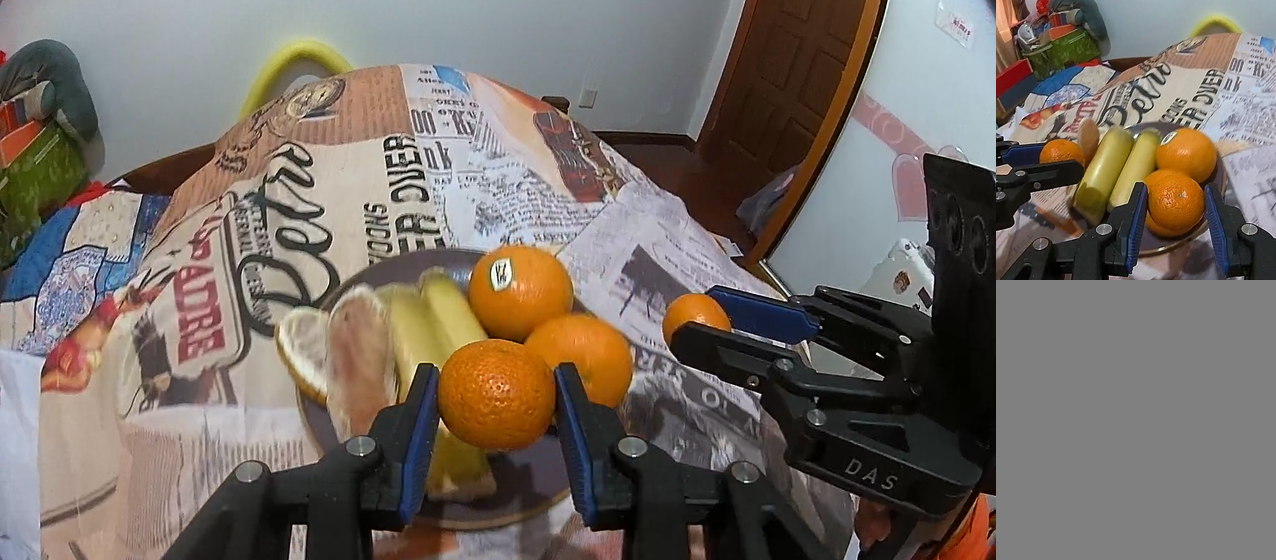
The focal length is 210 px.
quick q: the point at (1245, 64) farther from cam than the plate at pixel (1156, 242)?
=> Yes
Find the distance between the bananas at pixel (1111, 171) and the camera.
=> 23.1 centimetres
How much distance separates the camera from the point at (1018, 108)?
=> 78.9 centimetres
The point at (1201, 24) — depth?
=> 120.7 centimetres
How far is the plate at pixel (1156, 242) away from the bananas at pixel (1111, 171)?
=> 8.9 centimetres
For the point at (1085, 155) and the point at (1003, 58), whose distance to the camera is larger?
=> The point at (1003, 58)
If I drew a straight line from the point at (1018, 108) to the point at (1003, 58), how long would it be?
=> 107.8 centimetres
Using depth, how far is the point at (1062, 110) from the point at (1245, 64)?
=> 43.6 centimetres
